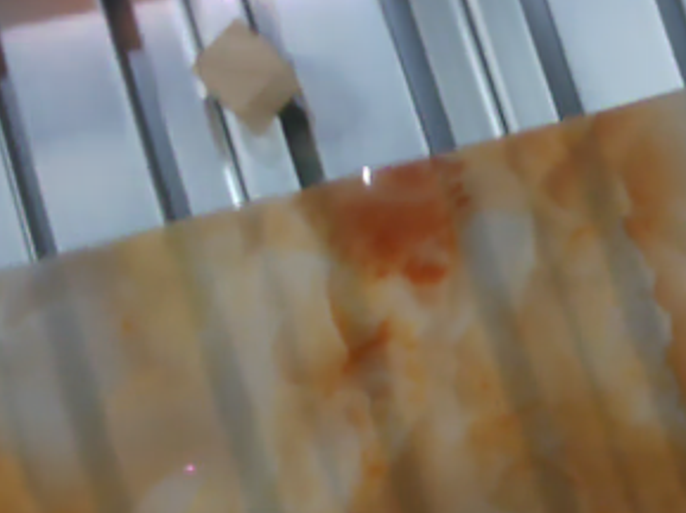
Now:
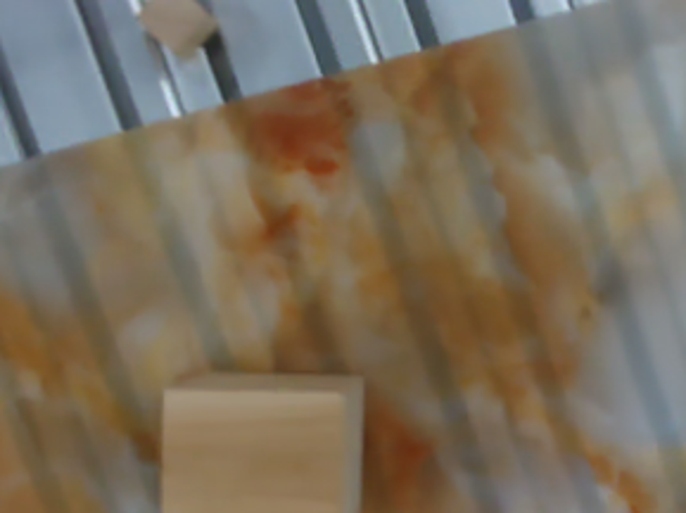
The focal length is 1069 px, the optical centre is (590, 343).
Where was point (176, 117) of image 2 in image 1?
[238, 206]
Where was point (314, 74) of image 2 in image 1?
[421, 152]
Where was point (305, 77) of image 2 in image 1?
[408, 155]
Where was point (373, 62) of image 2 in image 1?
[497, 136]
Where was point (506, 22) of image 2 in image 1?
[672, 85]
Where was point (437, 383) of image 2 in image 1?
out of view
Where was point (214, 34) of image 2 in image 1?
[294, 101]
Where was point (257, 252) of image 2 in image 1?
[334, 388]
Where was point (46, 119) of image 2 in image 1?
[69, 213]
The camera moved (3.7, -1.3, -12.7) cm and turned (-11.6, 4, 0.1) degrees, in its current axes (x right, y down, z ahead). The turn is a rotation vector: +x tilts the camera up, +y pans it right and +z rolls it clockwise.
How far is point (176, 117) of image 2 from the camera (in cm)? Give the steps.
In image 1: (238, 206)
Lens distortion: small
Without the rotation = (238, 206) rotated by (11.6, -4, -0.1) degrees = (133, -29)
Shift in y = -29 - 117 = -146 px
Pixels from centre = -29 - 343 = -372 px
Depth = (focal length * move down - pixels from centre * move ahead) / shift = (1069 * (-1.3) - (-372) * (-12.7)) / (-146) = (-1389.7 - 4724.4) / (-146) = -6114.1 / (-146) = 41.9 cm
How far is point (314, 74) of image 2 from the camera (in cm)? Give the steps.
In image 1: (421, 152)
Lens distortion: small
Without the rotation = (421, 152) rotated by (11.6, -4, -0.1) degrees = (330, -87)
Shift in y = -87 - 74 = -161 px
Pixels from centre = -87 - 343 = -430 px
Depth = (focal length * move down - pixels from centre * move ahead) / shift = (1069 * (-1.3) - (-430) * (-12.7)) / (-161) = (-1389.7 - 5461) / (-161) = -6850.7 / (-161) = 42.6 cm
